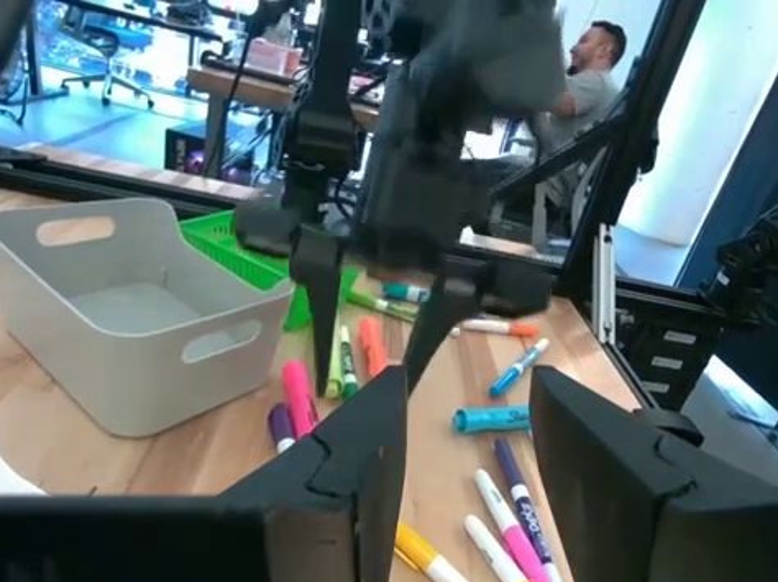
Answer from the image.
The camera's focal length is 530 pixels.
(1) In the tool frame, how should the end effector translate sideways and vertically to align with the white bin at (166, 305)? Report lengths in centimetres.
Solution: 23.5 left, 10.6 down
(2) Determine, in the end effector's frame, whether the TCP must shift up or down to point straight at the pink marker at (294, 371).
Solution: down
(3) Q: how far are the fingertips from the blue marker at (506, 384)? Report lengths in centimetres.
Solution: 36.9
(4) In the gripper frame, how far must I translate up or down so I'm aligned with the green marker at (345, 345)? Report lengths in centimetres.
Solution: 13.7 down
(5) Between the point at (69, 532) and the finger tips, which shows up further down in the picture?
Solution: the point at (69, 532)
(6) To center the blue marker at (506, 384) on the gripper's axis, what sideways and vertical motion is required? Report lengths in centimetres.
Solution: 6.1 right, 17.4 down
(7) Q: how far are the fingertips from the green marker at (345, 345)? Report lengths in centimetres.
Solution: 35.9
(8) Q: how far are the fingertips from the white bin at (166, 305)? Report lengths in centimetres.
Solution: 42.1
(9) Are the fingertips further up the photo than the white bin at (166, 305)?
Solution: no
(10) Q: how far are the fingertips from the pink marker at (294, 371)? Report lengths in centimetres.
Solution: 30.6
